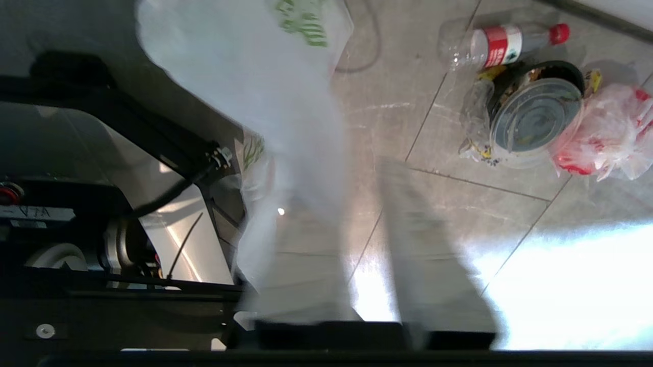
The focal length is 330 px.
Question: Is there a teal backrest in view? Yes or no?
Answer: no

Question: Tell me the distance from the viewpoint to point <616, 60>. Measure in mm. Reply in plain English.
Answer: Maybe 606 millimetres.

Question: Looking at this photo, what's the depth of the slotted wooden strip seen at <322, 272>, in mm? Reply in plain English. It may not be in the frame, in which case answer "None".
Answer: None

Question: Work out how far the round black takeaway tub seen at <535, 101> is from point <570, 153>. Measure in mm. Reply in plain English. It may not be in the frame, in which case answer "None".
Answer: Just about 149 millimetres.

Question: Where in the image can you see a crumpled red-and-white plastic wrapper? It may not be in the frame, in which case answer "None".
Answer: <606, 137>

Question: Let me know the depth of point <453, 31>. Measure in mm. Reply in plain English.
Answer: Point <453, 31> sits about 563 millimetres away.

